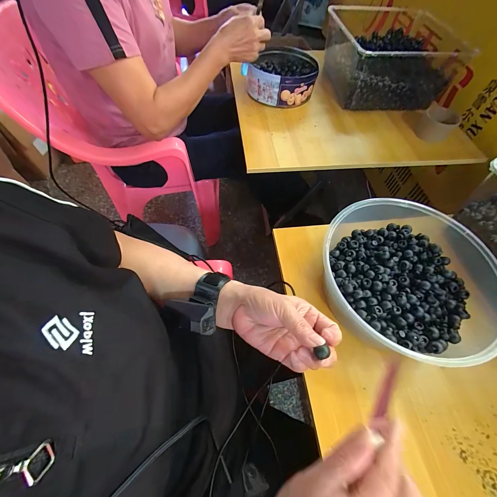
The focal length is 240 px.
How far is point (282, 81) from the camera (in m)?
0.634
